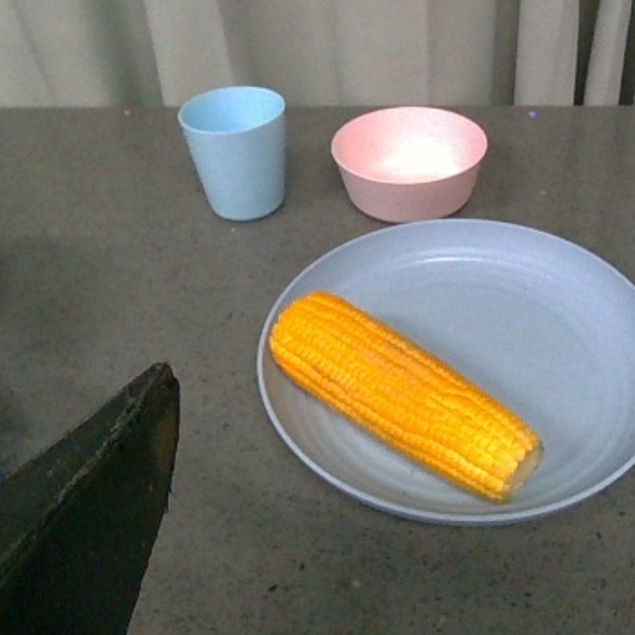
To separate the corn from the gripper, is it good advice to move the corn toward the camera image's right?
No.
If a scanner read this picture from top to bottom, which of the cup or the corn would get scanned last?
The corn.
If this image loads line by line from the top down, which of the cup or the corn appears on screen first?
The cup.
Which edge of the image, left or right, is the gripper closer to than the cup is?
Right.
